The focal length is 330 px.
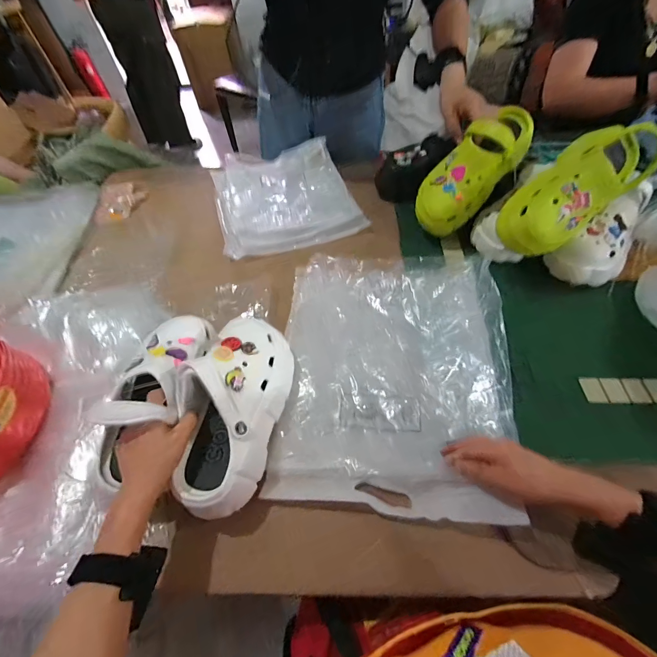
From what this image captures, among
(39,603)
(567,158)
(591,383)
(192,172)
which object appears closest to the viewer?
(39,603)

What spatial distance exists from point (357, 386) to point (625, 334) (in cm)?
50.3

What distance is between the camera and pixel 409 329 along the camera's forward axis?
23.12 inches

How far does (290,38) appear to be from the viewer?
0.818m

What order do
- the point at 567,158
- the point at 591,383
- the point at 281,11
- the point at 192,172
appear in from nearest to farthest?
the point at 591,383
the point at 567,158
the point at 281,11
the point at 192,172

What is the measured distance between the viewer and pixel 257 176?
3.005 ft

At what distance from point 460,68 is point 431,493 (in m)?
0.741

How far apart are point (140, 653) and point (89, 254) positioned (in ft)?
3.437

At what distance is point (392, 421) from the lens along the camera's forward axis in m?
0.499

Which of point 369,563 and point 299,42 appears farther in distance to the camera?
point 299,42

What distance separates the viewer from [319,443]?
47.9 cm

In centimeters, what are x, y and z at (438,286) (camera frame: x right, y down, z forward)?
(20.4, -7.8, 61.8)

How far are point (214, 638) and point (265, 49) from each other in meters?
1.594

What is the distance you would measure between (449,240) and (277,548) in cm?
66.3

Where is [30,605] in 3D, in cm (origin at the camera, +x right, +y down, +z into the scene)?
(-35.0, 32.5, 39.2)

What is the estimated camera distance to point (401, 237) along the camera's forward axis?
2.578 feet

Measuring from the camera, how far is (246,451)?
0.418 metres

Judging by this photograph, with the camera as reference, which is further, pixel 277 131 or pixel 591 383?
pixel 277 131

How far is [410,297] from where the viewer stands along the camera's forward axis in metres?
0.620

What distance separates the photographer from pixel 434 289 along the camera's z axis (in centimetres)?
61.7

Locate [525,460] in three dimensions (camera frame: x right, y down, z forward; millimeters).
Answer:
(227, 152, 383)

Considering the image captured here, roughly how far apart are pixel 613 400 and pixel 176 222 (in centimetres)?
97.9

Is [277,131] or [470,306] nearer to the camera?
[470,306]
